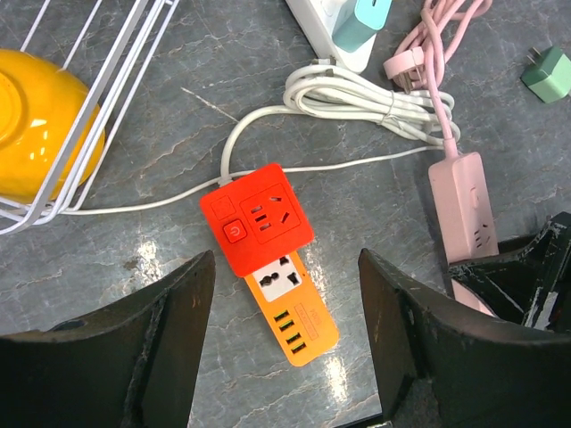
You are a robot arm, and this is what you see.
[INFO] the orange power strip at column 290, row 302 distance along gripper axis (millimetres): 49
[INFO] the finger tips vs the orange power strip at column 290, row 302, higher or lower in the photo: higher
